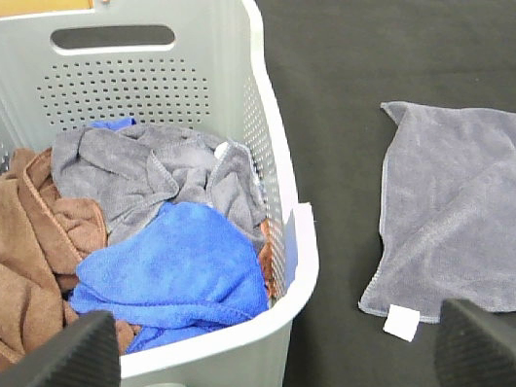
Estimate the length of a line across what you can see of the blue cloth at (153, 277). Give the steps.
Physical span ≈ 15.0 cm
Edges: (69, 302), (252, 248)
Span in pixels = √((252 - 69)² + (302 - 248)²) = 191 px
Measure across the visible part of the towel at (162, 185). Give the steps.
Physical span ≈ 18.3 cm
Edges: (54, 180), (259, 190)
Span in pixels = √((259 - 54)² + (190 - 180)²) = 205 px
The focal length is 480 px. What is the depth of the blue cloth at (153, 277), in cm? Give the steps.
Depth = focal length · physical span / span in pixels = 480 · 15.0 / 191 = 37.7 cm
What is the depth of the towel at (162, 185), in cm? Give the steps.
Depth = focal length · physical span / span in pixels = 480 · 18.3 / 205 = 42.8 cm
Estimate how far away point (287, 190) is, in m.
0.308
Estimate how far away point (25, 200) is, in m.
0.411
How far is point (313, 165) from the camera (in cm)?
55.1
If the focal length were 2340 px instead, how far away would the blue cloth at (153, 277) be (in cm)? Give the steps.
Depth = focal length · physical span / span in pixels = 2340 · 15.0 / 191 = 183.8 cm
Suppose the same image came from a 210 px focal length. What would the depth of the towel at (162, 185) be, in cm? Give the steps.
Depth = focal length · physical span / span in pixels = 210 · 18.3 / 205 = 18.7 cm
